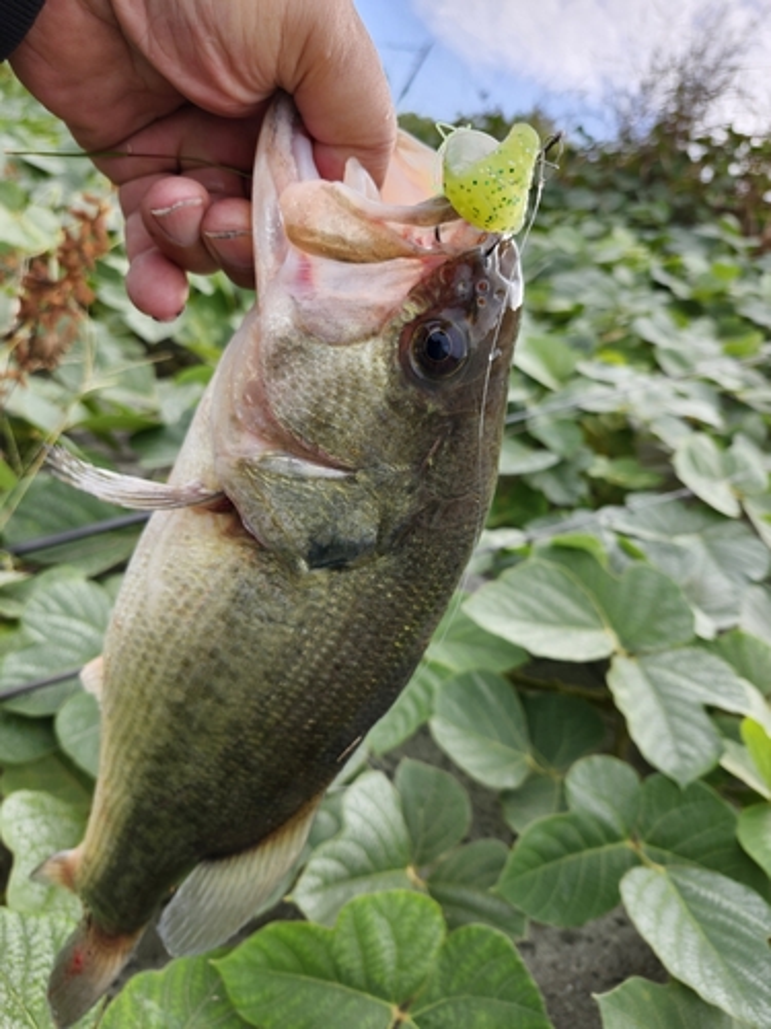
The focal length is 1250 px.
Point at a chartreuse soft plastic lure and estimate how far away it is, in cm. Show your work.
Position in the image: (490, 175)
Edges: (490, 231), (492, 136)
Apparent size = √((492 − 490)² + (231 − 136)²) = 95 px
Physical size ≈ 2.4 cm
Distance = focal length × physical size ÷ apparent size = 1250 × 2.4 ÷ 95 = 31.6 cm
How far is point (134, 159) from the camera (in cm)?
46.1
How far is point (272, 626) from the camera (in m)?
0.363
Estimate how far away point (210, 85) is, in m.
0.396
